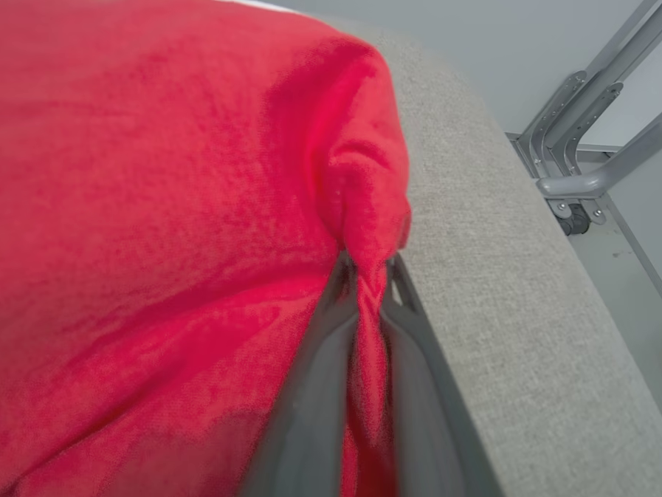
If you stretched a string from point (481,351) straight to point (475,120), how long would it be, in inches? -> 6.1
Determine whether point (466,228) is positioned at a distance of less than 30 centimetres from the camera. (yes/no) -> Yes
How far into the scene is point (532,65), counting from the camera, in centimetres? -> 58.0
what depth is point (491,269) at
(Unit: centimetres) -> 14.9
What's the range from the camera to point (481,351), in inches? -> 5.0
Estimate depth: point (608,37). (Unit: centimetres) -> 54.2
